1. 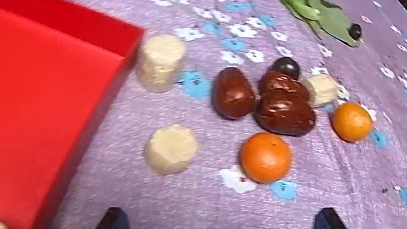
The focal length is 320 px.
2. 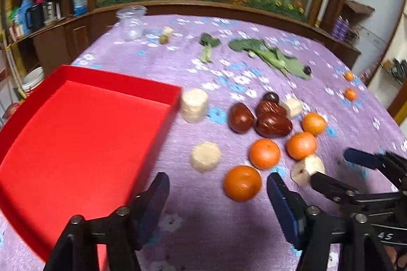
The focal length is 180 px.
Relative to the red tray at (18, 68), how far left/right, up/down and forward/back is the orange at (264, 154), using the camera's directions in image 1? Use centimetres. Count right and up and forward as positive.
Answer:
[+17.4, -6.0, +0.7]
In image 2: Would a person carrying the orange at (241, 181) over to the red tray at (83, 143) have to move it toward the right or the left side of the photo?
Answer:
left
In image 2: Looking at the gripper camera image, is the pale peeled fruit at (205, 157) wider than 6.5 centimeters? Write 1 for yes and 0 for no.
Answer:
0
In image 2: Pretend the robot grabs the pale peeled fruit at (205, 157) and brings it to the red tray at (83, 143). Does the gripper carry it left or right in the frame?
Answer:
left
